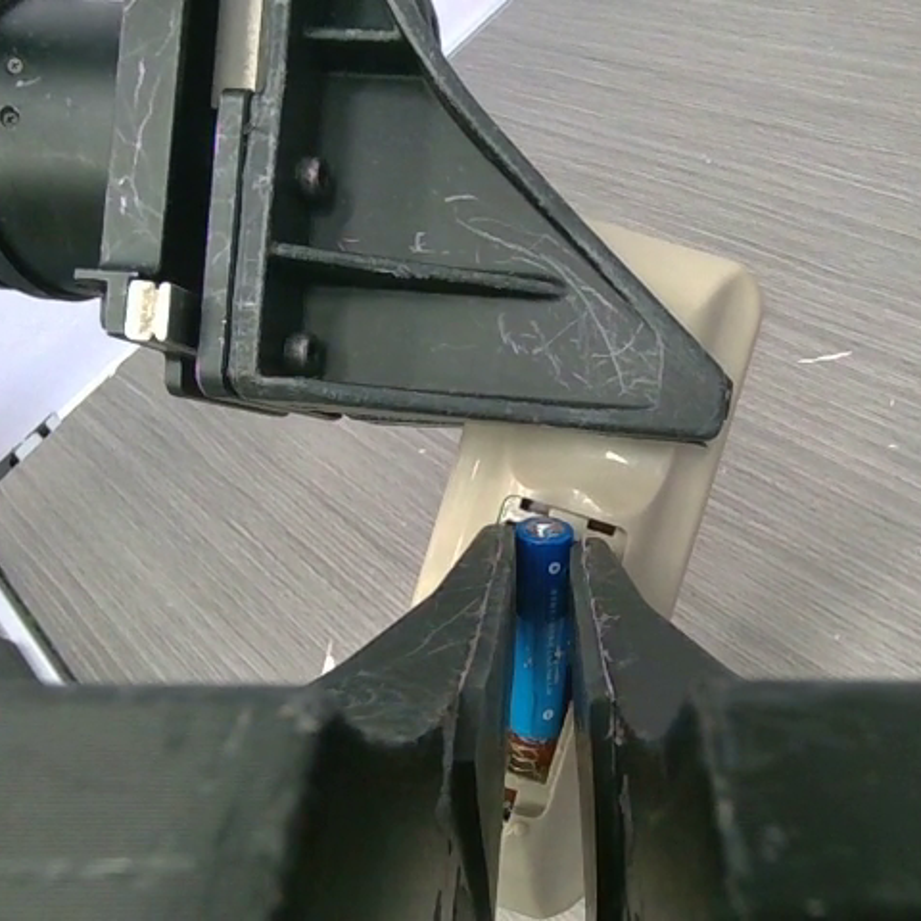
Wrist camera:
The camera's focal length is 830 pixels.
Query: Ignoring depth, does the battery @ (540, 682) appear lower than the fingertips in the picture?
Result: yes
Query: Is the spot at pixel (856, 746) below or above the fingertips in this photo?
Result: below
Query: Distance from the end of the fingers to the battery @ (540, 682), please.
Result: 0.023 metres
